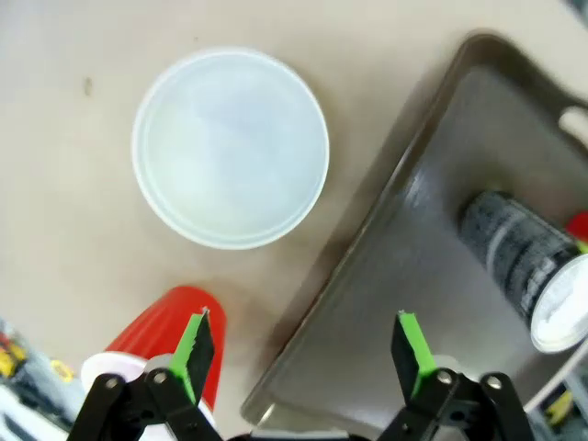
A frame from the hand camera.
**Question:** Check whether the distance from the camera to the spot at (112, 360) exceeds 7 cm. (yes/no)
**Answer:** yes

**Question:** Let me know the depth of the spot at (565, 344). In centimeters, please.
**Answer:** 11.9 cm, roughly.

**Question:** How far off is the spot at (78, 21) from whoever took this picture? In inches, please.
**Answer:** About 7.5 in.

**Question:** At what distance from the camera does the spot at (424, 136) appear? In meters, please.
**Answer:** Estimated at 0.202 m.

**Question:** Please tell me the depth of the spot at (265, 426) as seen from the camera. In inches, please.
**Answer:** Its depth is about 11.7 in.

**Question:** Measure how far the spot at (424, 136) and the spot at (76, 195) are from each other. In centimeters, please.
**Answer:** They're about 28.0 cm apart.

